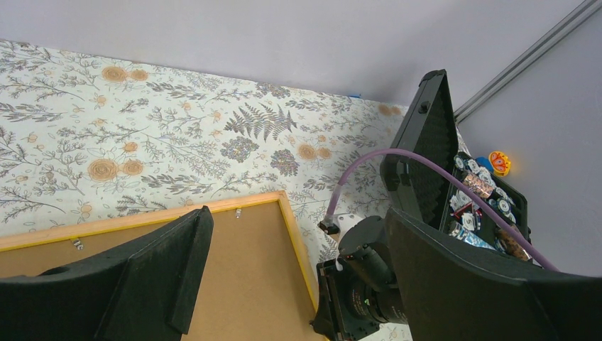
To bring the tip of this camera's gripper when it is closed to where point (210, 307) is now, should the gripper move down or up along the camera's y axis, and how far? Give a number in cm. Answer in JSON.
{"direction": "down", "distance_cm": 16.8}

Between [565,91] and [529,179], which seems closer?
[565,91]

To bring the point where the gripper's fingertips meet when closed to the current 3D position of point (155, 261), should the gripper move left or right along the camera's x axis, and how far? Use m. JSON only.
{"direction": "left", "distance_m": 0.042}

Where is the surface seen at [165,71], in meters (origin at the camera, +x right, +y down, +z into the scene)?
(-0.272, -0.202, 0.600)

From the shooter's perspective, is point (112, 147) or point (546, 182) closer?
point (112, 147)

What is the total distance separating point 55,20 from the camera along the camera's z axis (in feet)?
1.62

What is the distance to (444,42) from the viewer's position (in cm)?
68.3

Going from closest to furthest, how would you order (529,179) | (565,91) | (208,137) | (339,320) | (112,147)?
1. (339,320)
2. (112,147)
3. (208,137)
4. (565,91)
5. (529,179)

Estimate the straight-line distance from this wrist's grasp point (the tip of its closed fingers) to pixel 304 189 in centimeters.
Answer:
43.2

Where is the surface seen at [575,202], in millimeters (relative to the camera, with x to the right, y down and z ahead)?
(613, 63, 678)

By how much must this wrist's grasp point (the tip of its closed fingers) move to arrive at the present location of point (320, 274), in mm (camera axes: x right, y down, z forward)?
(26, 113, 249)

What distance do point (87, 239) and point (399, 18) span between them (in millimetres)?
656

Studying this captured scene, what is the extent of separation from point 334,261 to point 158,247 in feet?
1.07

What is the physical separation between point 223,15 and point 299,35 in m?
0.15

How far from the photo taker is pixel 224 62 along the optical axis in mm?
625

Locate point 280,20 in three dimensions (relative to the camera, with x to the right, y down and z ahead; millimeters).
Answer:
(-40, -284, 562)

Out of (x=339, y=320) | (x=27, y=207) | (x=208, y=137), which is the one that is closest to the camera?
(x=339, y=320)

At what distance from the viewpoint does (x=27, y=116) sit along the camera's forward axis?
459mm

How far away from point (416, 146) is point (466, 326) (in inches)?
17.56

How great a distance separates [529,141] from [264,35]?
698 mm

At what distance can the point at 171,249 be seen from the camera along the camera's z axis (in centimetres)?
10.3

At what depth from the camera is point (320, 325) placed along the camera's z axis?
426 millimetres

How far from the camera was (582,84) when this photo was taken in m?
0.67

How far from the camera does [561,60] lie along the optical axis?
2.303 feet

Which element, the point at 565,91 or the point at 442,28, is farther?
the point at 565,91

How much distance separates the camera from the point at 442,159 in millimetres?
676

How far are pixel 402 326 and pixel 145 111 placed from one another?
58.1 cm
